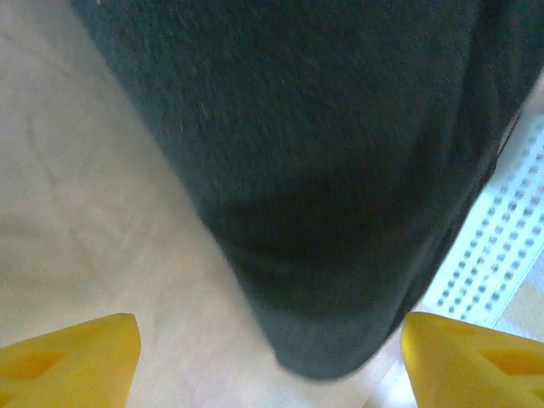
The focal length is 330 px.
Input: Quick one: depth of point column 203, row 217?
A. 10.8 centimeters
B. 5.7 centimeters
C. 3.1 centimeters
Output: A
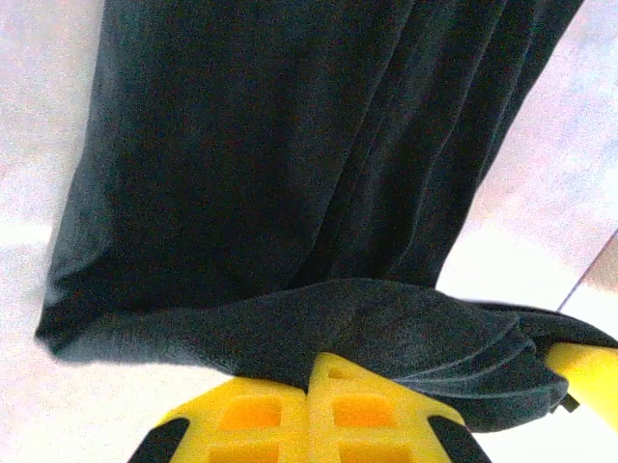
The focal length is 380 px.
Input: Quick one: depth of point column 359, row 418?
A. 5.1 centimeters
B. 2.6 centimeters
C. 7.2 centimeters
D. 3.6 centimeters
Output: C
